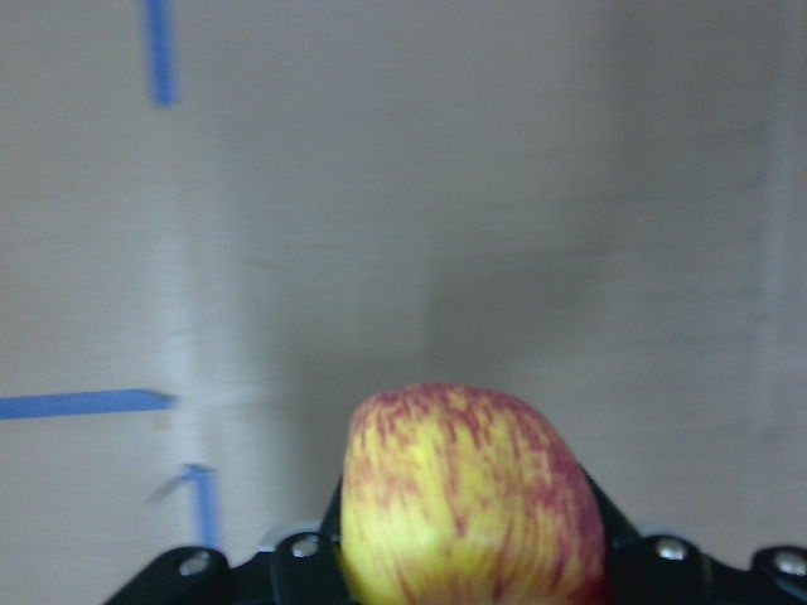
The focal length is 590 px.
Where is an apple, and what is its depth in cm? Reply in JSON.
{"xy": [469, 504], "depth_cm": 10.8}
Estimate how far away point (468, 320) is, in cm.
24.1
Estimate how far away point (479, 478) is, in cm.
11.1
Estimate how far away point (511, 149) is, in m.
0.226
